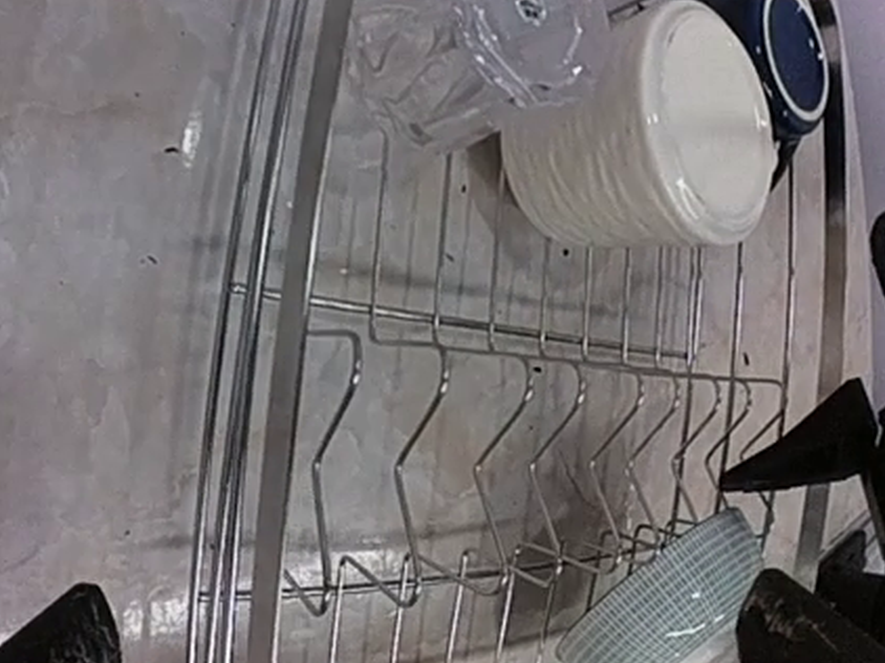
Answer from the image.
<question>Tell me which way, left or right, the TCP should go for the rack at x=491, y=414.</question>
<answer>Right</answer>
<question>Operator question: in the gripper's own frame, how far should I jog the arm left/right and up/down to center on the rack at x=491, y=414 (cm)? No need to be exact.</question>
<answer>Right by 3 centimeters / down by 13 centimeters</answer>
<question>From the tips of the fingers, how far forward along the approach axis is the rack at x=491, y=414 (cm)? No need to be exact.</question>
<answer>21 centimeters</answer>
